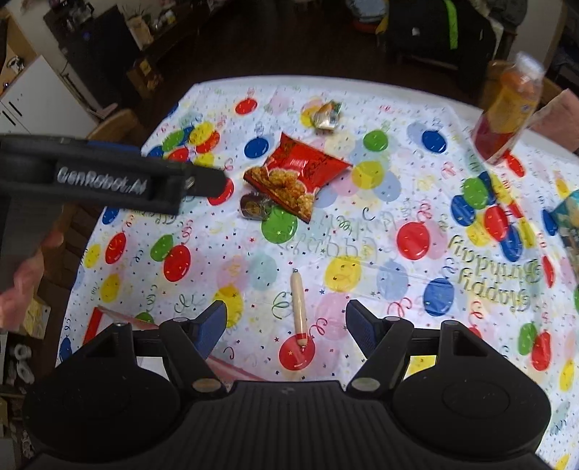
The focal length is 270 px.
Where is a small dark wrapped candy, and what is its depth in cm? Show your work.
Position in the image: (255, 208)
Opposite edges: (241, 198), (268, 215)
Span in the image = √((268 − 241)² + (215 − 198)²) = 32 px
Real span ≈ 3.9 cm
Depth = focal length × real span ÷ span in the image = 270 × 3.9 ÷ 32 = 32.9 cm
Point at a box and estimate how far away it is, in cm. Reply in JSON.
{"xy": [93, 320], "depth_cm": 20.8}
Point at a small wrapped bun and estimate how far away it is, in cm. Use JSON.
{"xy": [328, 114], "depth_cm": 35.8}
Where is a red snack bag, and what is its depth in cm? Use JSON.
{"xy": [295, 174], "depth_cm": 30.3}
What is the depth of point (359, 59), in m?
1.556
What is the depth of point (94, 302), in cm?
33.0
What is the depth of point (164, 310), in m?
0.314
